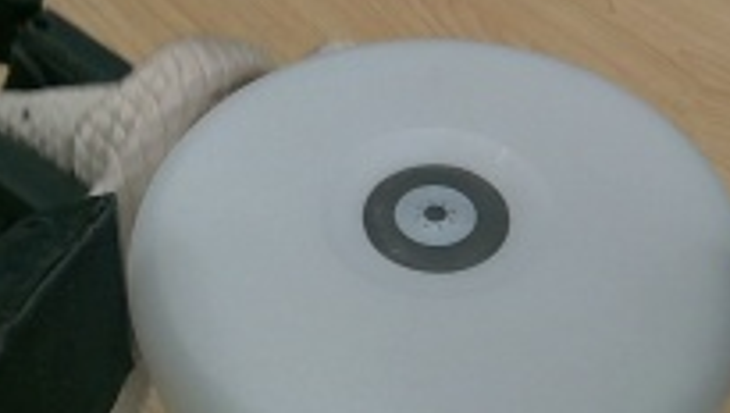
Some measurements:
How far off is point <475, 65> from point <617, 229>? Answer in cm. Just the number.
3.4

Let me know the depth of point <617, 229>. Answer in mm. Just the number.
87

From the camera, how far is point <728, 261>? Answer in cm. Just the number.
8.6

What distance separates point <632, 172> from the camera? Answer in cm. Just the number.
9.3

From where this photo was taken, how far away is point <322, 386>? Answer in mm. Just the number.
76

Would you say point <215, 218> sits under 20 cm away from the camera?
yes

